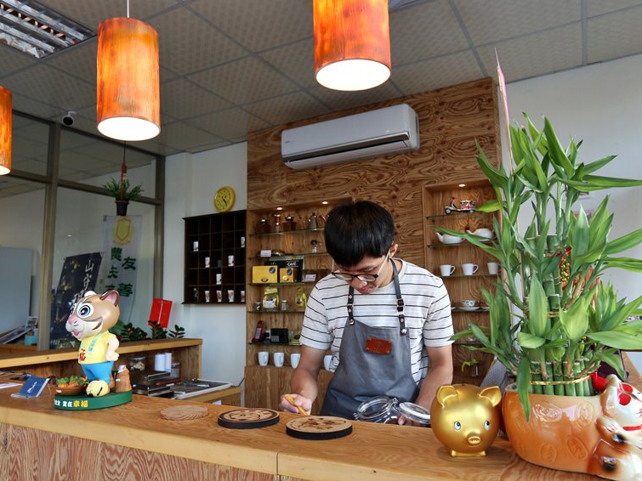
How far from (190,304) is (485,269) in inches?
127

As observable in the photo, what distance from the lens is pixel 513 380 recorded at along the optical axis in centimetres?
115

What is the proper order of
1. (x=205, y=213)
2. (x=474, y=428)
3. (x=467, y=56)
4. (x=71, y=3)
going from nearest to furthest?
(x=474, y=428) → (x=71, y=3) → (x=467, y=56) → (x=205, y=213)

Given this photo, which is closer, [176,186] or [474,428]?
[474,428]

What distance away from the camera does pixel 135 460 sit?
48.1 inches

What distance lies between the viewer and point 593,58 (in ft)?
11.5

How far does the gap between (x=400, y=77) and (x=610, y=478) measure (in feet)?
11.3

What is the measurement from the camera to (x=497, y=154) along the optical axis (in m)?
3.71

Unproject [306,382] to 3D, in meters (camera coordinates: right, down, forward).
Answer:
(-0.06, 0.58, 1.96)

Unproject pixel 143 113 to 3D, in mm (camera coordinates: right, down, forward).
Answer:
(-557, -399, 1533)

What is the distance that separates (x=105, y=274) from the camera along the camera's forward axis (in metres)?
5.24

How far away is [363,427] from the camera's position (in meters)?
1.17

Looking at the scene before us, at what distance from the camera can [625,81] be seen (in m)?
3.49

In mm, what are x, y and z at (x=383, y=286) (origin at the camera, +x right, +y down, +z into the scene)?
(255, 188, 1950)

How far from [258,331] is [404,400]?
10.1 feet

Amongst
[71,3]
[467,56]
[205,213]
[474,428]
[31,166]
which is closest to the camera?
[474,428]

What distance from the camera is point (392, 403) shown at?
148 centimetres

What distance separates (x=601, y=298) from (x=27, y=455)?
1.62 metres

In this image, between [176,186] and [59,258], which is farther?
[176,186]

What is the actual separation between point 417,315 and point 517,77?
9.04 feet

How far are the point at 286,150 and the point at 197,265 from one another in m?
1.79

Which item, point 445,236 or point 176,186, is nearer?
point 445,236

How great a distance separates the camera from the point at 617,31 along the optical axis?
125 inches
